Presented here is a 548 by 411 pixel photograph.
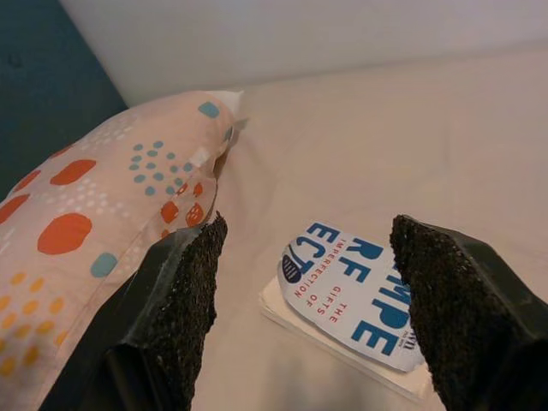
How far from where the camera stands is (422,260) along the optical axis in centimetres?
9.1

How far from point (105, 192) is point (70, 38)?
27.96 inches

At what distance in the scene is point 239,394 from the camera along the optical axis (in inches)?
14.35

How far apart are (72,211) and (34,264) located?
0.076m

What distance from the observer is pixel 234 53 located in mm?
898

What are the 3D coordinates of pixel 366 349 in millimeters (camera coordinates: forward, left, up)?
(333, -90, -140)

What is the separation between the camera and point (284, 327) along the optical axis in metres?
0.406

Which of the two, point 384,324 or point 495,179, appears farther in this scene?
point 495,179

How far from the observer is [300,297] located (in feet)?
1.269

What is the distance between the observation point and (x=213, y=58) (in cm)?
92.1

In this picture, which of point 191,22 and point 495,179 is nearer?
point 495,179

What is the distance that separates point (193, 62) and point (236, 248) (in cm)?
63.8

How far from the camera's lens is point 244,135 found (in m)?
0.751

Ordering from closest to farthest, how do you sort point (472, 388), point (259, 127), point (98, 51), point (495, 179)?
point (472, 388) < point (495, 179) < point (259, 127) < point (98, 51)

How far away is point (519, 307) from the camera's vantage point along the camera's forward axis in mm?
62

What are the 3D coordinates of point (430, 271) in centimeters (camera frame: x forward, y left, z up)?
(8.6, -3.9, -1.7)

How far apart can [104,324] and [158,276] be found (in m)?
0.013

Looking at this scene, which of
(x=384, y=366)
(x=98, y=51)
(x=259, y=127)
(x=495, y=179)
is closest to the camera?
(x=384, y=366)

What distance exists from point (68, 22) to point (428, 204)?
100.5 centimetres

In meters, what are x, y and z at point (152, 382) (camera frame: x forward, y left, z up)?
(0.062, 0.021, -0.032)

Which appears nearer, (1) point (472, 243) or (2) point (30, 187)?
(1) point (472, 243)

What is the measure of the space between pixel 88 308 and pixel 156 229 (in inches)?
4.99

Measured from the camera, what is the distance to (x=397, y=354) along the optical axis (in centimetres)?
32.4
